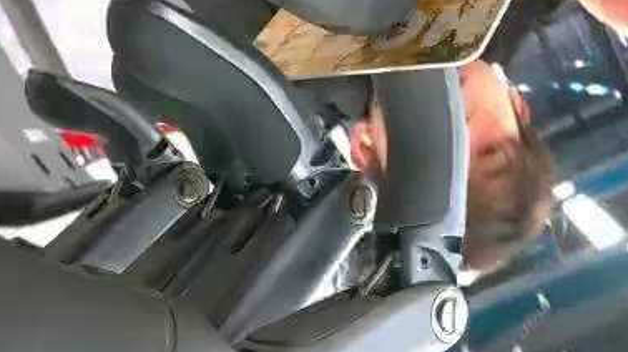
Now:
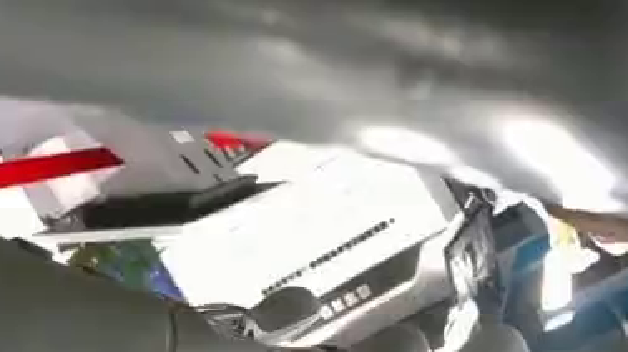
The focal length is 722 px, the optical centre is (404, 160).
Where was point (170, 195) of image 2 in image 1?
[16, 193]
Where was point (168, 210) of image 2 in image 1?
[12, 208]
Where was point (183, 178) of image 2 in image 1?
[32, 177]
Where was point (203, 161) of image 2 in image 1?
[55, 162]
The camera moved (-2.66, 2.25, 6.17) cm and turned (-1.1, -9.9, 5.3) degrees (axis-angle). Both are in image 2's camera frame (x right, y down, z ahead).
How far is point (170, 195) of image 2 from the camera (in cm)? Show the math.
In image 1: (16, 193)
Lens distortion: small
Corrected for the turn = (16, 193) rotated by (1.1, 9.9, -5.3) degrees = (168, 205)
Parallax in y = 205 - 195 = 10 px
Pixels from centre = 205 - 160 = 45 px
Depth = (focal length · move down - pixels from centre · move ahead) / parallax = (722 · 2.25 - 45 · 6.17) / 10 = (1624.5 - 277.65) / 10 = 1346.85 / 10 = 134.7 cm
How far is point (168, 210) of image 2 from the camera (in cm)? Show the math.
In image 1: (12, 208)
Lens distortion: small
Corrected for the turn = (12, 208) rotated by (1.1, 9.9, -5.3) degrees = (166, 219)
Parallax in y = 219 - 210 = 9 px, too small to triangulate
Depth by eye ≈ 132.8 cm
